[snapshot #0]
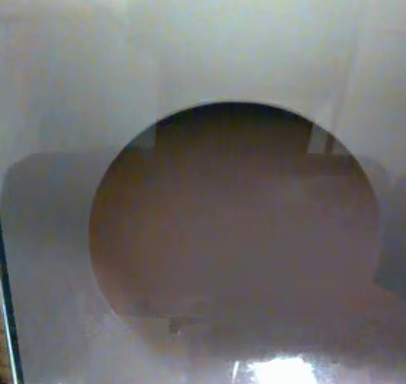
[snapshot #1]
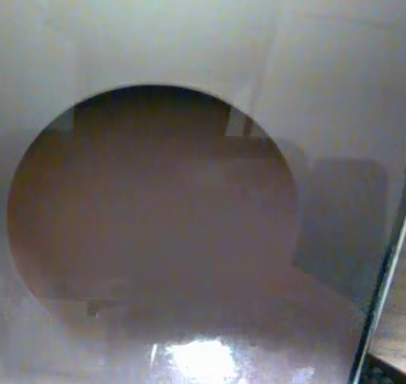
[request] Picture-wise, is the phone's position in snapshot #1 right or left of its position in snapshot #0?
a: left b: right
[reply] a
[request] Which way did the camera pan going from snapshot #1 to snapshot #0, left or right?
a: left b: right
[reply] a
